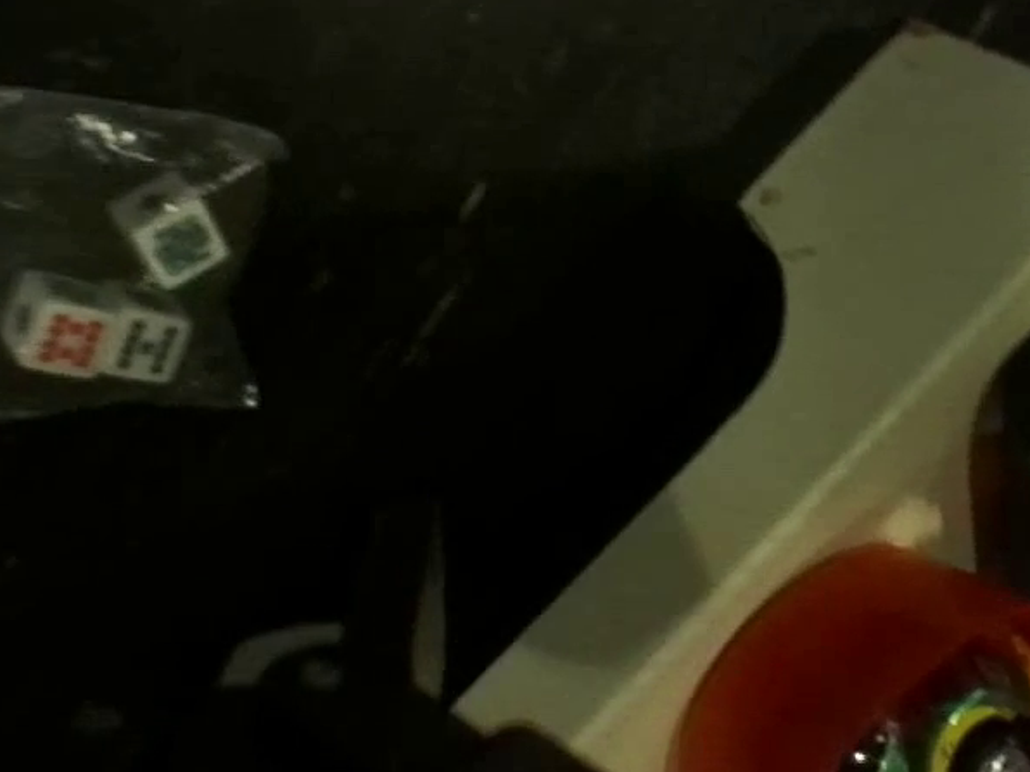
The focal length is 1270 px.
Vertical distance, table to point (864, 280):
2.2 in
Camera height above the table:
9.7 in
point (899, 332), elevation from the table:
2.9 in
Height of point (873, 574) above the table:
4.1 in
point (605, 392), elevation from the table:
0.0 in
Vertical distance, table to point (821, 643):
4.3 in
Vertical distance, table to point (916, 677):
5.2 in
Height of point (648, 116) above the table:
0.0 in
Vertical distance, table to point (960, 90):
1.3 in
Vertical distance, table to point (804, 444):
3.0 in
